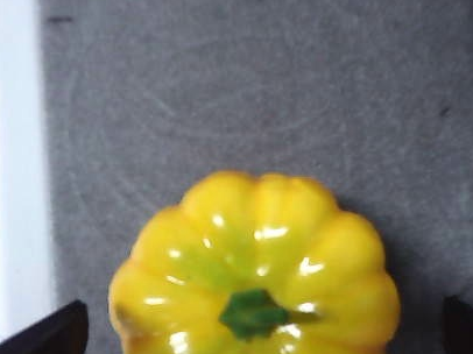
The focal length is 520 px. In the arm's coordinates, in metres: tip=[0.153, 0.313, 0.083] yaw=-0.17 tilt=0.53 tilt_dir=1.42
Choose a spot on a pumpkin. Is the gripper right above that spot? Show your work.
Pumpkin: pixel (255, 314)
Where the gripper would land: (268, 314)
Error right in the image ≈ -0.003 m
Error up in the image ≈ -0.001 m
Image right, in the arm's axes = (cos(yaw), sin(yaw)) = (cos(-0.17), sin(-0.17)) = (0.986, -0.169)
Image up, in the arm's axes = (-sin(yaw), cos(yaw)) = (0.169, 0.986)
Move = error right × image right + error up × image up = -0.003 × (0.986, -0.169) + (-0.001) × (0.169, 0.986) = (-0.003, 0.000) m
Target = tip + move = (0.153, 0.313) + (-0.003, 0.000) = (0.150, 0.313) m
Length of the move = √((-0.003)² + 0.000²) = 0.003 m
Lined up (within 0.02 m)? 0.003 < 0.02, so yes
